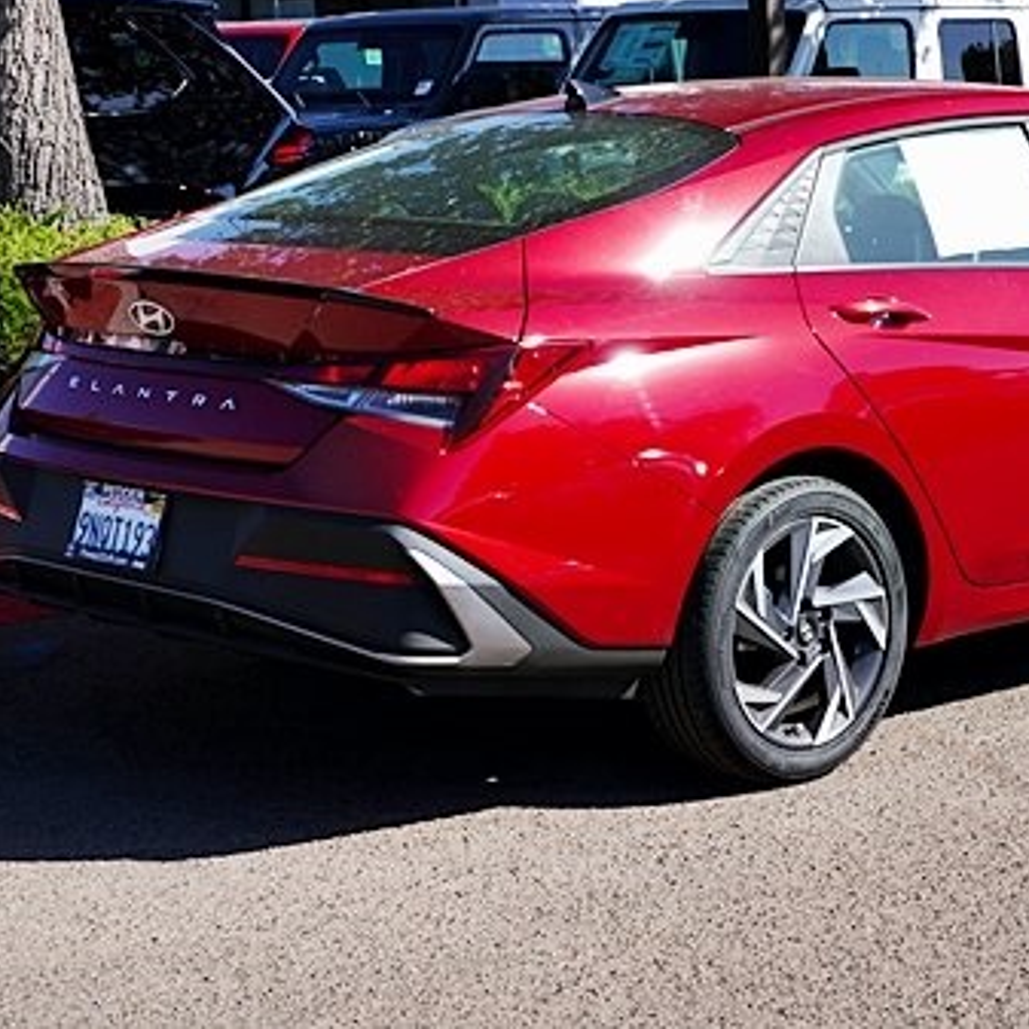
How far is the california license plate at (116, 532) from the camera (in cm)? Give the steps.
Opposite edges: (75, 514), (160, 533)
Real size: about 17.2 cm
Apparent size = sqrt((160 - 75)^2 + (533 - 514)^2) = 87 px
Focal length: about 2600 px
Depth = focal length * real size / apparent size = 2600 * 17.2 / 87 = 514.0 cm
